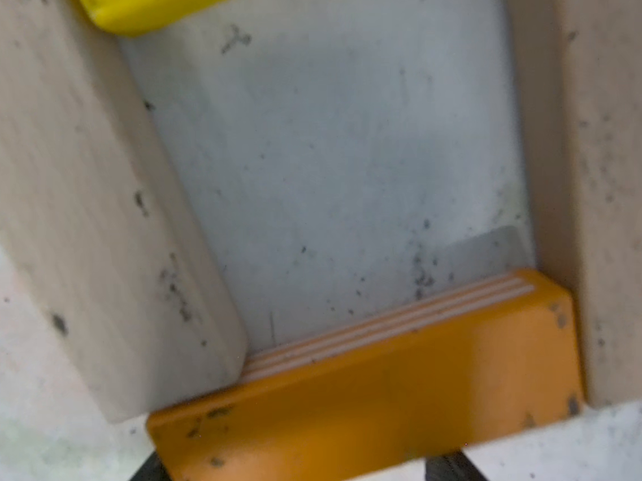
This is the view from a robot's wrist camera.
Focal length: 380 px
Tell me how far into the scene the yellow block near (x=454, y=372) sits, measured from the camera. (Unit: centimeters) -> 7.4 centimeters
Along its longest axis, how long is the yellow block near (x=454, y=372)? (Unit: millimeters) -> 85 millimeters
